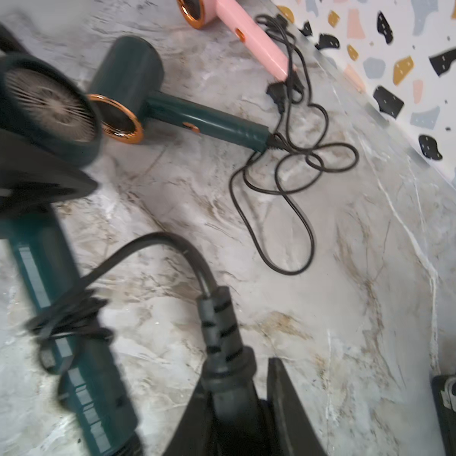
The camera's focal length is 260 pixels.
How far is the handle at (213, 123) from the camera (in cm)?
33.4
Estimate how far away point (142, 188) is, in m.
0.34
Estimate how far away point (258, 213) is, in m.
0.35
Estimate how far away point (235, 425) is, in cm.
6.5
